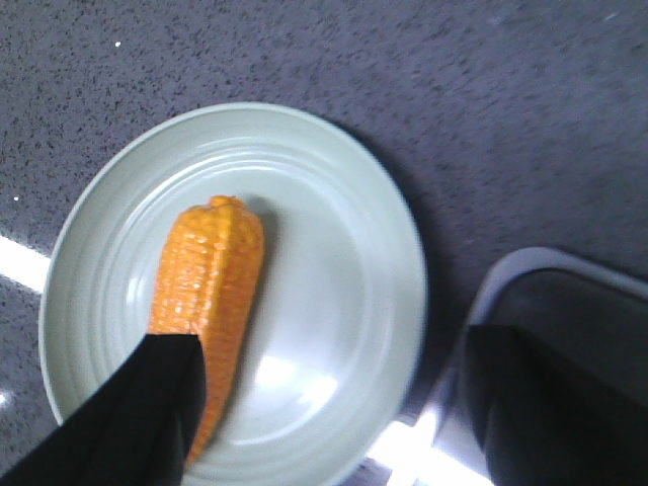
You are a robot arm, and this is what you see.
Prompt: Estimate the extra distance from the camera to the point at 118,174 compared with the corn seen at 207,274. Answer in cm.
Response: 6.7 centimeters

Prompt: What depth does the camera see the point at 588,471 at (cm)?
Response: 6.6 centimeters

Prompt: Tell me if the point at 15,133 is farther away than the point at 503,251. Yes or no?
Response: yes

